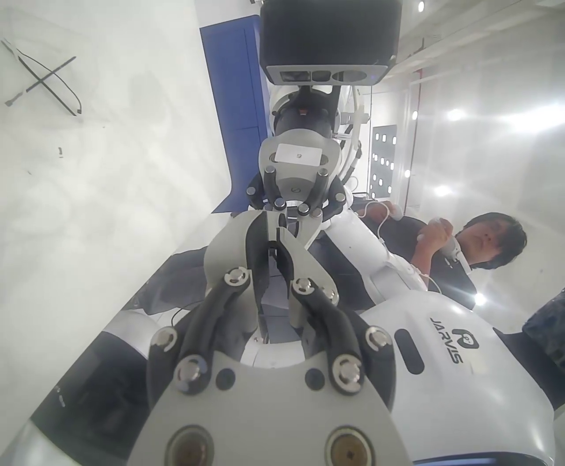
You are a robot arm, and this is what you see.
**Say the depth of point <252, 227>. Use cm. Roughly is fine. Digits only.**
12

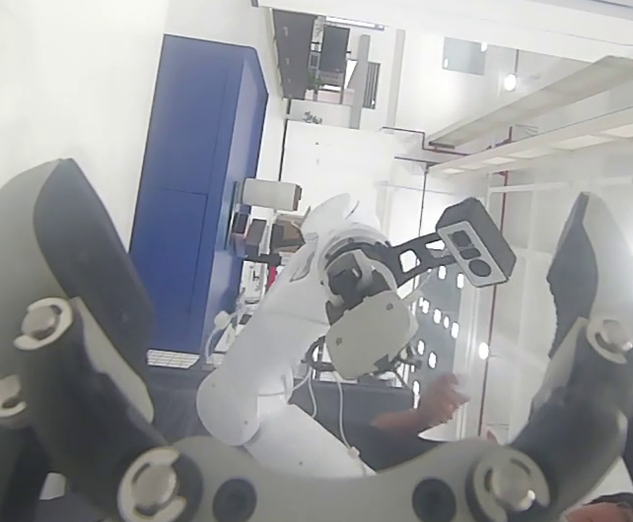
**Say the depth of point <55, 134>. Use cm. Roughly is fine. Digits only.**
54

